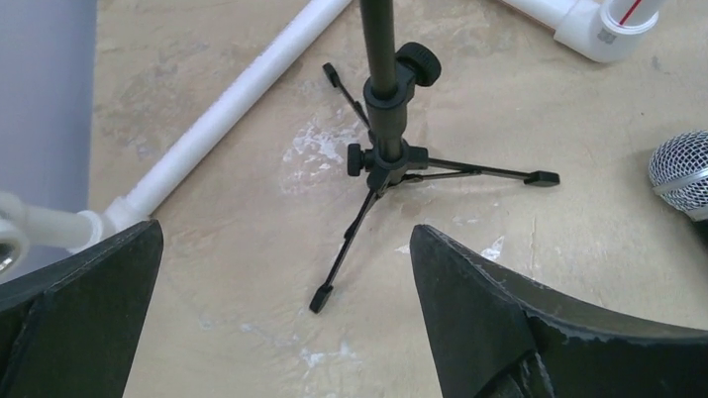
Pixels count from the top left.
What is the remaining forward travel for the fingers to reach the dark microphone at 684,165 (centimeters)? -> 8.5
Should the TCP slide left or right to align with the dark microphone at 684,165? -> right
